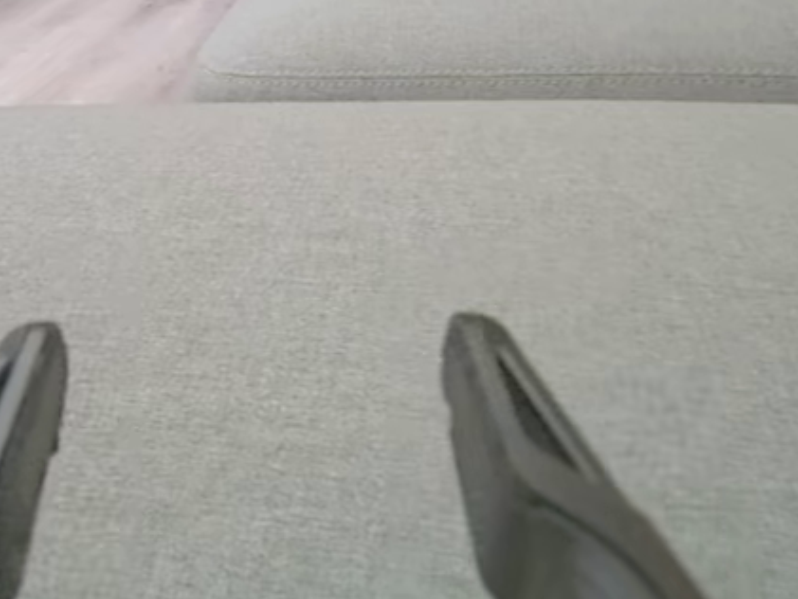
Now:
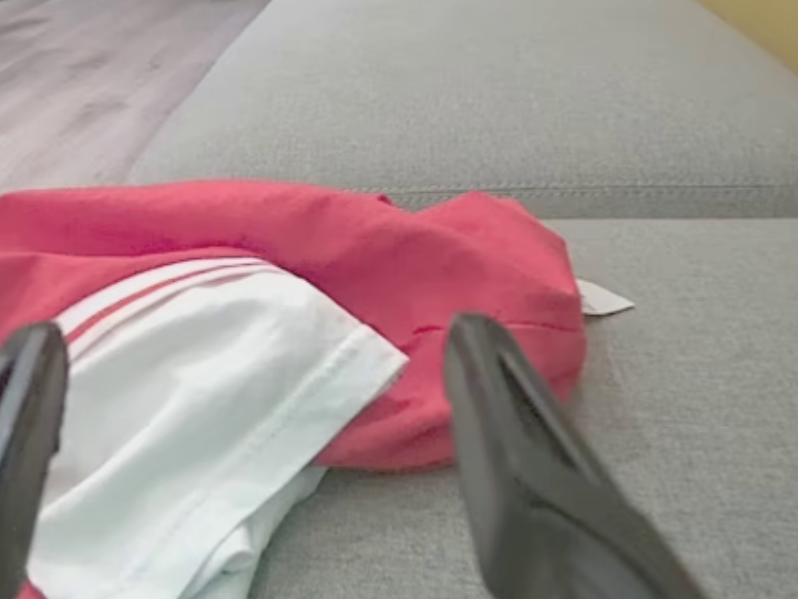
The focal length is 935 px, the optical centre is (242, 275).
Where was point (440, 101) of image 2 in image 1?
out of view
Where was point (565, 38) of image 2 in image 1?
out of view
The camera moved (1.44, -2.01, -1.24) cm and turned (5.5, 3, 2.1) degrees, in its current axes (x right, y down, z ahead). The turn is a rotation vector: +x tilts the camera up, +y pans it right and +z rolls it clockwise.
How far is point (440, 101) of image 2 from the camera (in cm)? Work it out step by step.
In image 1: out of view, so can't triangulate
Estimated depth: about 71.3 cm
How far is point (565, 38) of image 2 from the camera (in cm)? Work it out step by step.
In image 1: out of view, so can't triangulate
Estimated depth: about 84.1 cm
